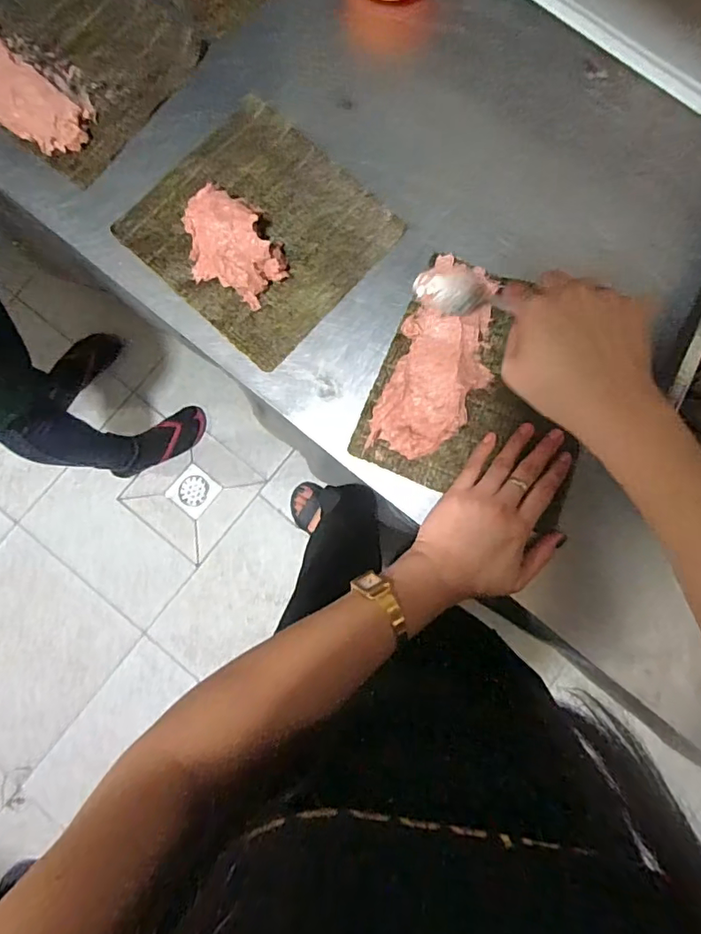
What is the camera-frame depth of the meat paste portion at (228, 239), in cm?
47.0
